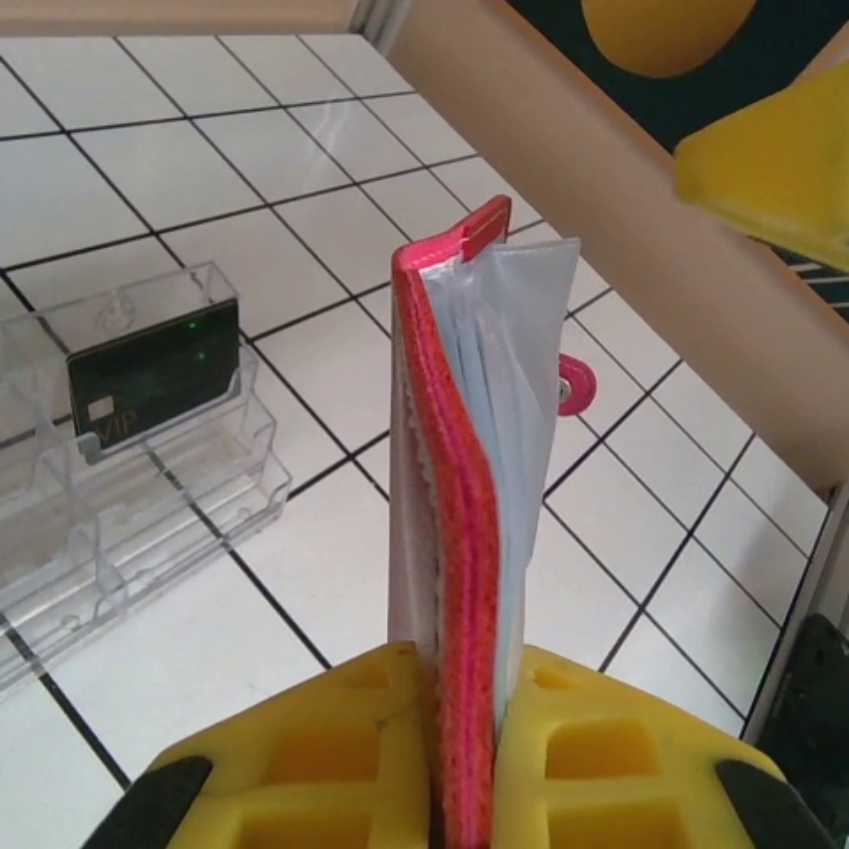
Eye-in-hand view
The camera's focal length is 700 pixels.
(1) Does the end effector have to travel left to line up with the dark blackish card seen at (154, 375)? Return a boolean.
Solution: True
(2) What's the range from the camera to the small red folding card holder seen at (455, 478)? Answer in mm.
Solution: In this image, the depth of the small red folding card holder seen at (455, 478) is roughly 62 millimeters.
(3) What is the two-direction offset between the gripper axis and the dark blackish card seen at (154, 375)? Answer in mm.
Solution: In gripper coordinates, pointing the fingers straight at the dark blackish card seen at (154, 375) calls for a shift of 129 millimeters left and 43 millimeters down.
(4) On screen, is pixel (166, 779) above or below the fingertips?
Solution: In the camera image, pixel (166, 779) is below the fingertips.
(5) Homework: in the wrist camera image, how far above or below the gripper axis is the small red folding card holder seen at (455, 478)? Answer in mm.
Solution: The gripper's vertical error to the small red folding card holder seen at (455, 478), expressed in its own frame, is 41 millimeters up.
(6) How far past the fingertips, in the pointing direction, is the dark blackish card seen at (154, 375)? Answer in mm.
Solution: To be level with the dark blackish card seen at (154, 375), the gripper must still advance 215 millimeters.
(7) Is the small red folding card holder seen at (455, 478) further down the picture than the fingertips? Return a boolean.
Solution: False.
